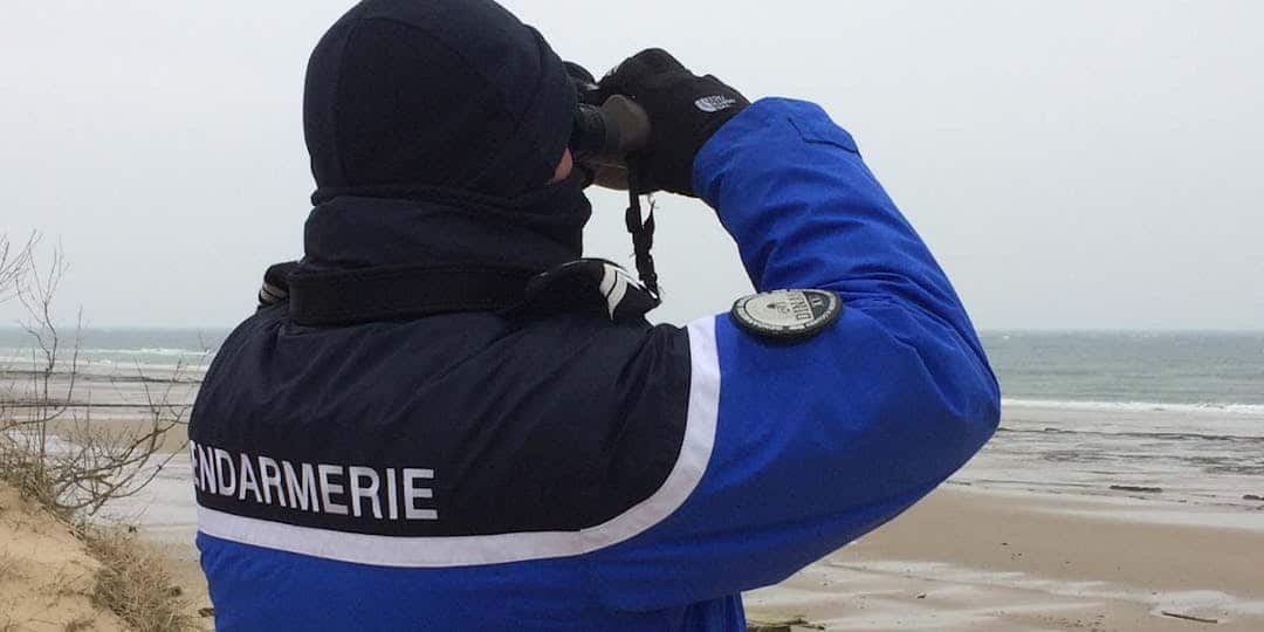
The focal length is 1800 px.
Which has the larger distance to the camera, the jacket sleeve at (812, 392) or the binoculars?
Answer:
I'd go with the binoculars.
Could you estimate how far the point at (589, 354) is from the camera, in metres?
Answer:
Looks like 1.35m.
How far is the jacket collar from where the picture was taken, in metres?
Answer:
The depth is 1.41m.
What's the camera depth reading for the black glove at (672, 116), in metres?
Answer:
1.60m from the camera.
